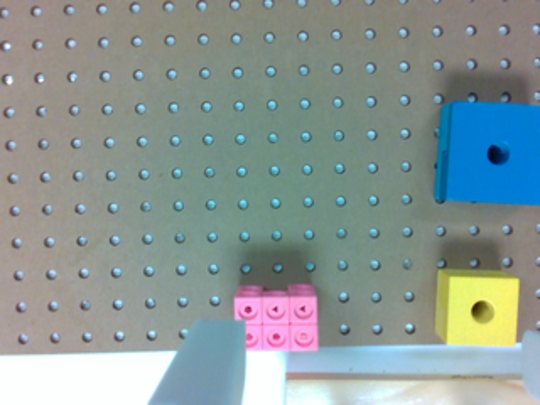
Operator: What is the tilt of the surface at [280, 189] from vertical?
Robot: About 90 degrees
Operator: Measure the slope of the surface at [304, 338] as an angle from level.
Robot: About 5 degrees
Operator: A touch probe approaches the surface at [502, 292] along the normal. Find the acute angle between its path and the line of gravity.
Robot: About 10 degrees
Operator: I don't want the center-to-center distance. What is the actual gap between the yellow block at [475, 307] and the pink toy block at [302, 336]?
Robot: About 91 millimeters
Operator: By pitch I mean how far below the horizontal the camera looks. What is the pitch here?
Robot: About 87 degrees
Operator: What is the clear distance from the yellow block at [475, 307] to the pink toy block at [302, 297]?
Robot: About 93 millimeters
